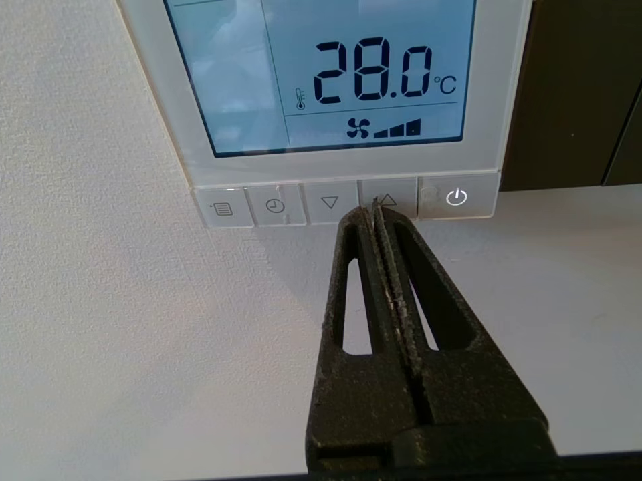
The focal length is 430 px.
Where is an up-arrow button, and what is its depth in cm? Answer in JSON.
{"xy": [395, 197], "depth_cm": 11.7}
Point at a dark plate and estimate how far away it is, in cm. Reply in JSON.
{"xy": [620, 93], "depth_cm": 9.8}
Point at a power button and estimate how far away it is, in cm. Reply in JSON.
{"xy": [456, 197], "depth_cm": 11.4}
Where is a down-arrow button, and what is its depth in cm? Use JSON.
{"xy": [328, 202], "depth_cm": 11.9}
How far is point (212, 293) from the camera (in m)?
0.171
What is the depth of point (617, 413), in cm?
21.3
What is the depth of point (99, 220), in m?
0.149
